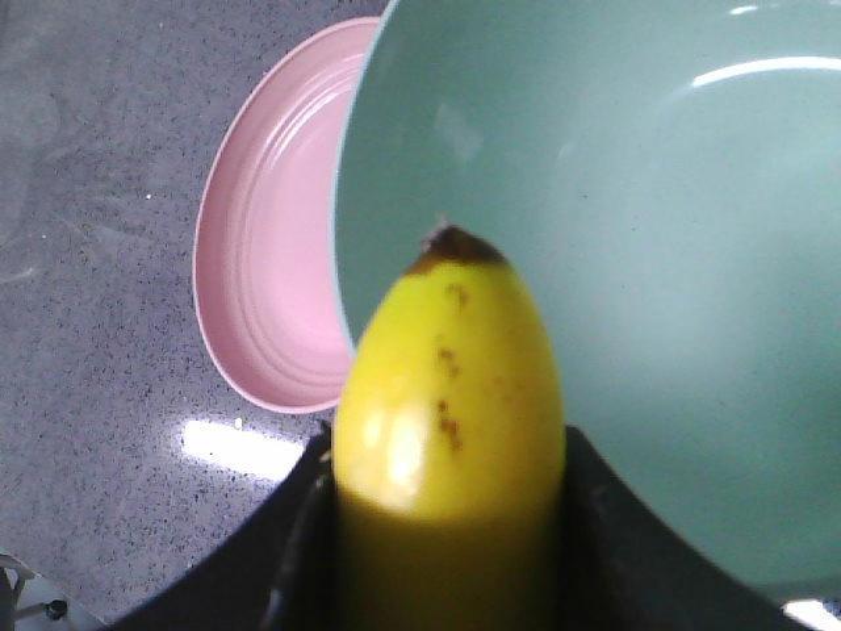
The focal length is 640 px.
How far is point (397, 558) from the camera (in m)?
0.090
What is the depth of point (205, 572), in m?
0.075
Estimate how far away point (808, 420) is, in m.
0.186
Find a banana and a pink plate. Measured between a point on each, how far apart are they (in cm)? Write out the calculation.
Banana: at (448, 434), depth: about 9.0 cm
Pink plate: at (267, 296), depth: about 37.3 cm
Offset in the image plane: about 9.7 cm
Depth offset = 37.3 - 9.0 = 28.3 cm
Distance = sqrt(offset in the image plane^2 + depth offset^2) = sqrt(9.7^2 + 28.3^2) = 29.9 cm
